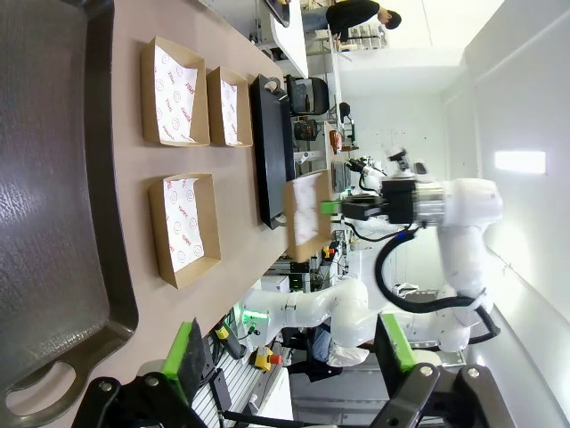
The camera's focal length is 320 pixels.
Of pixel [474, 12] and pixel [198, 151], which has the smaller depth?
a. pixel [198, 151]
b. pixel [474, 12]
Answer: a. pixel [198, 151]
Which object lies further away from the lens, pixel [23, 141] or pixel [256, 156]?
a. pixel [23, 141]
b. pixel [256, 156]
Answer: b. pixel [256, 156]
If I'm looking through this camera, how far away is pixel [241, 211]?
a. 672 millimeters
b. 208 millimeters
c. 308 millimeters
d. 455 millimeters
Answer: a. 672 millimeters
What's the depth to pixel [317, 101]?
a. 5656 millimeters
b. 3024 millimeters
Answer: b. 3024 millimeters
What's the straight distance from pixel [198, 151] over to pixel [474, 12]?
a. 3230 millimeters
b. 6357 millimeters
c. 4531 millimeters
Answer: c. 4531 millimeters
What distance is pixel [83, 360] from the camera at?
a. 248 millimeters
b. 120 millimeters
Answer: a. 248 millimeters
